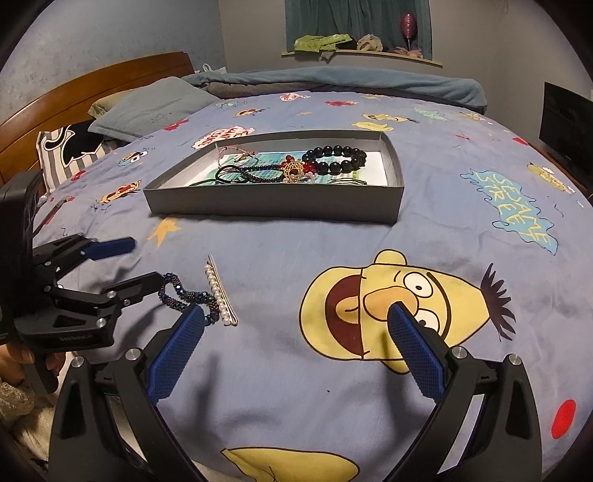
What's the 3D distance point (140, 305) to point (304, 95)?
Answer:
About 108.2 centimeters.
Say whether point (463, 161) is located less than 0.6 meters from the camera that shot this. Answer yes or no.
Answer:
Yes.
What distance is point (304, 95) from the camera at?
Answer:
About 91.7 centimeters.
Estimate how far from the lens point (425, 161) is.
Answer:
About 27.5 centimeters.
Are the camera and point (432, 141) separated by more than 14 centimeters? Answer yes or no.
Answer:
Yes.
